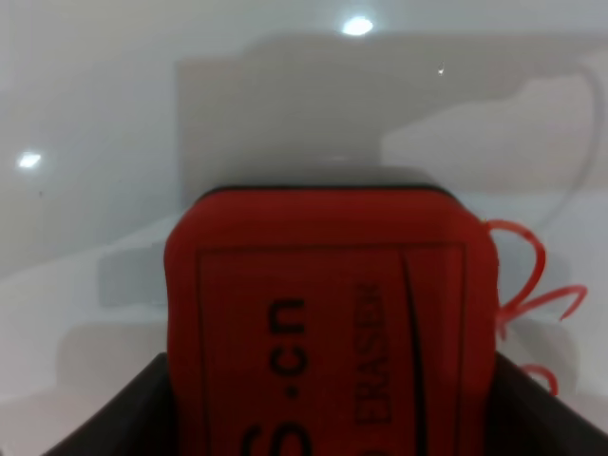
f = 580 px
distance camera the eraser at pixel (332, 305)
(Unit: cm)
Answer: Approx. 8.9 centimetres.
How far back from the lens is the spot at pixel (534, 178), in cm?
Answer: Approx. 10.5 centimetres.
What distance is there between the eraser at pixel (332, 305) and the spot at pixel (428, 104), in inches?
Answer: Approx. 1.6 inches.
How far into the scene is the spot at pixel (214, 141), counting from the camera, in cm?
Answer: Approx. 10.3 centimetres.
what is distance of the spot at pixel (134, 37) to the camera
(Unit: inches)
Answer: Approx. 3.9 inches.
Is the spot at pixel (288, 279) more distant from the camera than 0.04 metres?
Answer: Yes.
